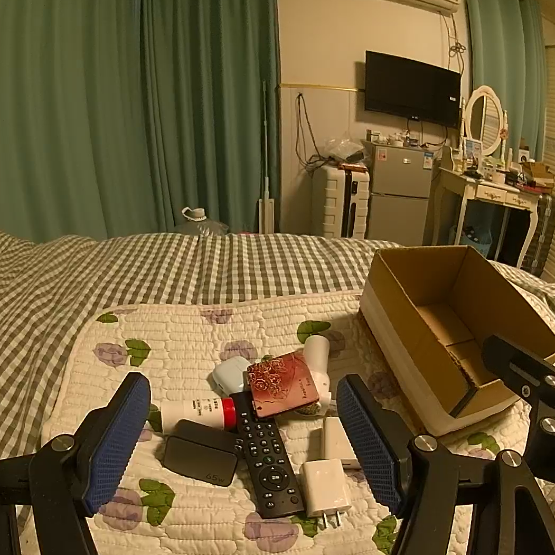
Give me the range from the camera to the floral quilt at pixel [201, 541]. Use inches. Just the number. 7.9
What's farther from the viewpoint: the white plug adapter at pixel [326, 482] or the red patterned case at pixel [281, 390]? red patterned case
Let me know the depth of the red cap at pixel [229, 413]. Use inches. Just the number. 12.0
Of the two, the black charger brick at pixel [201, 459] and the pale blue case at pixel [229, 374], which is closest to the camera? black charger brick
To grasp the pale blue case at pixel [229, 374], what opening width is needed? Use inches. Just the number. 1.5
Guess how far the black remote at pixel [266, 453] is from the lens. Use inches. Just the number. 10.8
